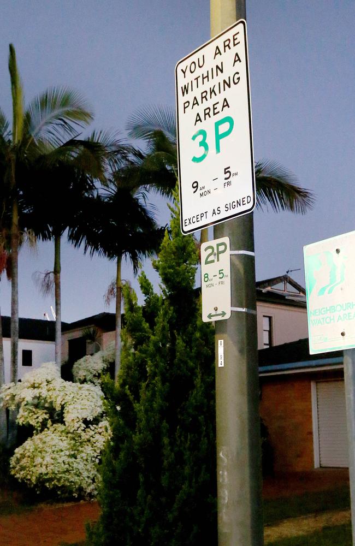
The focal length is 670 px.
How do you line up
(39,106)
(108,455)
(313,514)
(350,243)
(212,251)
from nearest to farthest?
(350,243), (212,251), (108,455), (313,514), (39,106)

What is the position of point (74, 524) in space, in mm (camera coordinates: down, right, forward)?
(4487, -1833, 11891)

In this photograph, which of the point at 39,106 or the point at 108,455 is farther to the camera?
the point at 39,106

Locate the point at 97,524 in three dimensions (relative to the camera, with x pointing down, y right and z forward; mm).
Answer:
(2109, -670, 5590)

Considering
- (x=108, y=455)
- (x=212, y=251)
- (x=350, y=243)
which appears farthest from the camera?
(x=108, y=455)

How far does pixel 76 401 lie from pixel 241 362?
12.1 metres

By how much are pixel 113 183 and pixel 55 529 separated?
36.7ft

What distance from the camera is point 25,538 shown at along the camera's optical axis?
11.0 meters

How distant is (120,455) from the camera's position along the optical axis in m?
5.49

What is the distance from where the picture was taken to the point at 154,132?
18.7 m

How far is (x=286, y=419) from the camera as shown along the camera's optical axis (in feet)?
66.4

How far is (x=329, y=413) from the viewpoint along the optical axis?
19.4 metres

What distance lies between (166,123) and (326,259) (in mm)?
16249

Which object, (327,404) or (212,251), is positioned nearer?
(212,251)

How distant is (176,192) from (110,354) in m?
16.1

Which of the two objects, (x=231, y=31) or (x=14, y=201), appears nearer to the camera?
(x=231, y=31)

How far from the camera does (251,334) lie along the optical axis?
3424 mm

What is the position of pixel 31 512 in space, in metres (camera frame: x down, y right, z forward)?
(4.92, -3.00, 13.73)

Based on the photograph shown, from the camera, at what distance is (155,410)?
5.47m

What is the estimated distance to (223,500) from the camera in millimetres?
3242

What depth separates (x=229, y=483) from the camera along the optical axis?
3.24 metres

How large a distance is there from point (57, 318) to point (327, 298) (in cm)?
1668

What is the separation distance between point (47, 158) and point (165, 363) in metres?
13.1
